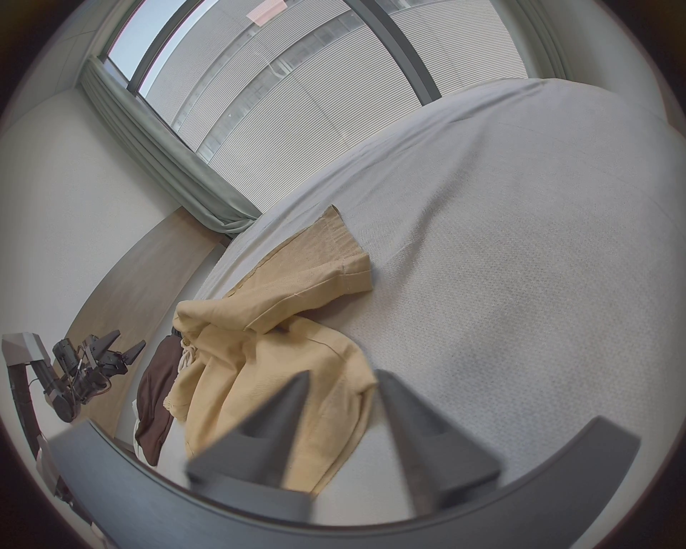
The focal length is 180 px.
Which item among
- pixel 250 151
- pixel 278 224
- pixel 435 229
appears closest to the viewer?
pixel 435 229

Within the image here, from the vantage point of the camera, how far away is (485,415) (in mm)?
52

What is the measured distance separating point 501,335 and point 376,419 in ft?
0.279

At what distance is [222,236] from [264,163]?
602 mm

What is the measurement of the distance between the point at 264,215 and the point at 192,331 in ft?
3.156

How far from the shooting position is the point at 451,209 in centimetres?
13.8

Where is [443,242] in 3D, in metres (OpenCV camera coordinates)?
(0.073, -0.023, 0.123)

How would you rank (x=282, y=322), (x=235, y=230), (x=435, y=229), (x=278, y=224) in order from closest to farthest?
1. (x=435, y=229)
2. (x=282, y=322)
3. (x=278, y=224)
4. (x=235, y=230)

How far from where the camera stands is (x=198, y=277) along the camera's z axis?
98.1 centimetres

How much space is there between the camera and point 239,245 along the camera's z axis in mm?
879

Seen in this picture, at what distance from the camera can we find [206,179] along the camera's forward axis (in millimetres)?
937

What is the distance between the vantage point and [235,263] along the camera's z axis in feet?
1.823

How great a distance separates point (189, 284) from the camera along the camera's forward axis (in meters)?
0.918

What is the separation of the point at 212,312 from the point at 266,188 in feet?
3.926

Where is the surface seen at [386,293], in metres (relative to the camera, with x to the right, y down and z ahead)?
(0.031, 0.013, 0.128)

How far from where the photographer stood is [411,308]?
10.9 centimetres

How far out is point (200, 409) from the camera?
137 millimetres

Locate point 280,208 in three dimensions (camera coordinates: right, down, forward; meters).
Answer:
(-0.284, -0.304, 0.795)

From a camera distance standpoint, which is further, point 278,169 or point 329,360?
point 278,169

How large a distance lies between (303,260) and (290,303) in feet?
0.391

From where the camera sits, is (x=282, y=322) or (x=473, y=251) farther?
(x=282, y=322)

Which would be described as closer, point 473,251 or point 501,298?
point 501,298

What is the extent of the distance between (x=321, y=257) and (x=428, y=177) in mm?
163
